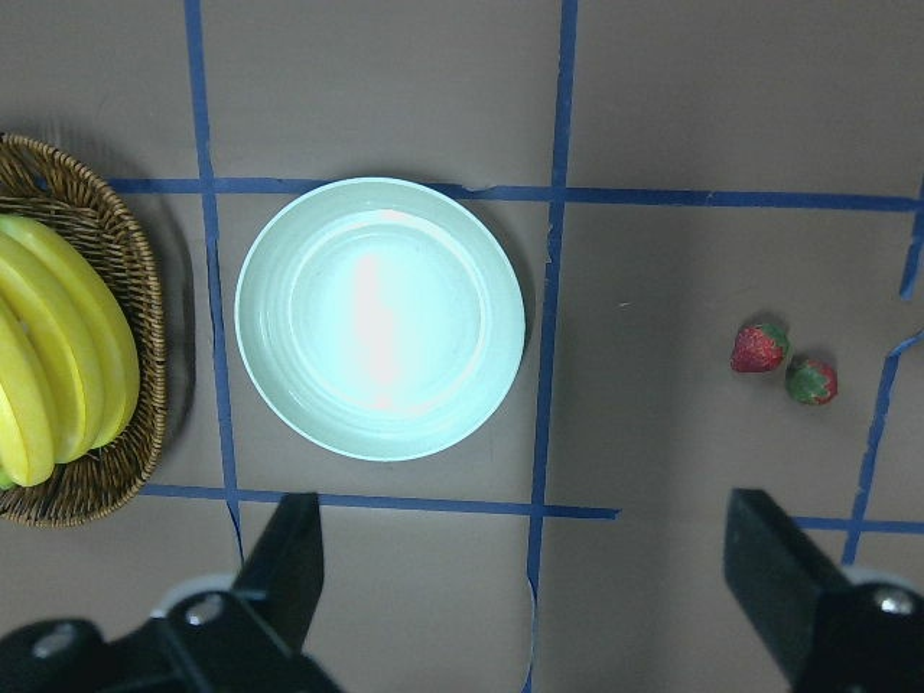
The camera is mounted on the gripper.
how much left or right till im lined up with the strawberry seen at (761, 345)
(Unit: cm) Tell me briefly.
Around 17.1 centimeters right.
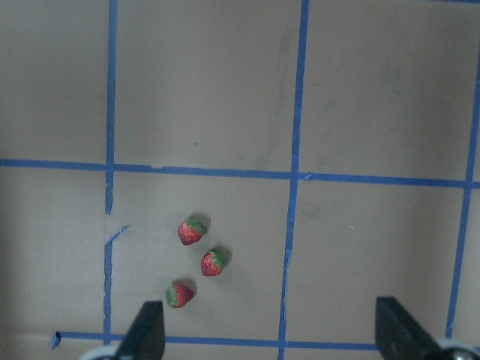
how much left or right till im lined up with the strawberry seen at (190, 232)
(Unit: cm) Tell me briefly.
Around 7.8 centimeters left.
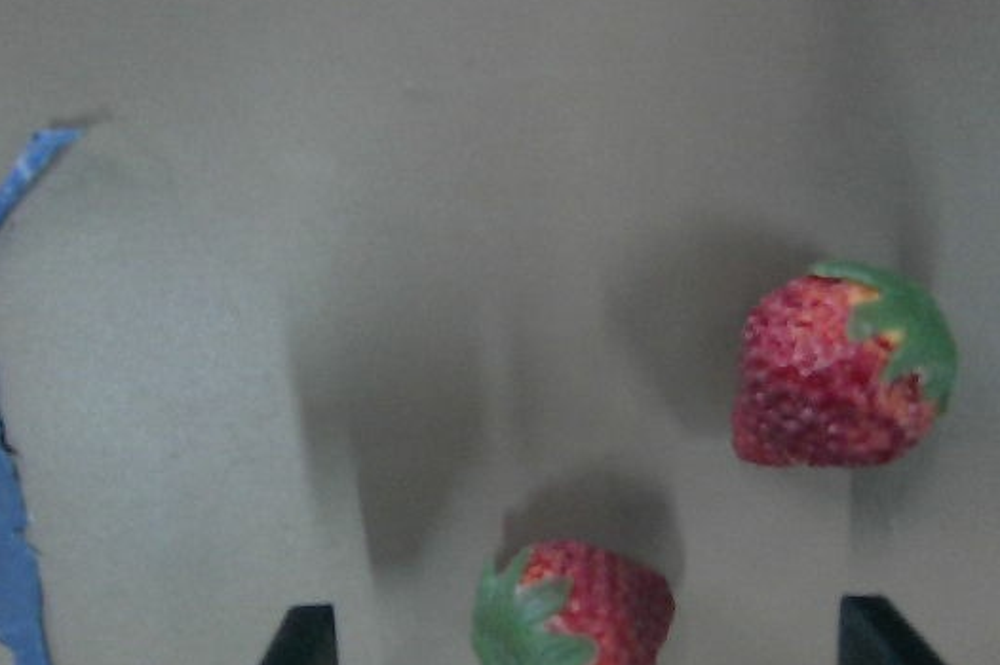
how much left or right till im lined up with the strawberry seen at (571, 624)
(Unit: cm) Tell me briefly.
Around 0.3 centimeters left.
